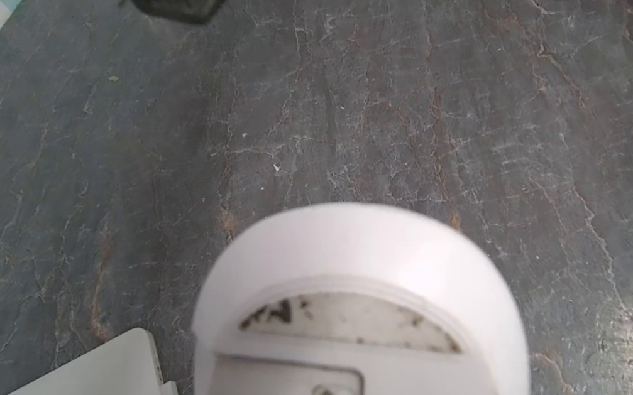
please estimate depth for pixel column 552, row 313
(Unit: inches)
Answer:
about 9.2 in
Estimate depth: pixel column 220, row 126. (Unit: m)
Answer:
about 0.381 m
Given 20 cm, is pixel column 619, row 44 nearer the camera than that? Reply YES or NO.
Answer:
NO
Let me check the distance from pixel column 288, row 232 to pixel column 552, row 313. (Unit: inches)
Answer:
about 8.9 in
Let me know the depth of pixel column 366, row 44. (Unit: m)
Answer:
about 0.388 m
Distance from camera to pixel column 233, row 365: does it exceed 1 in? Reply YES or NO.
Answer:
YES
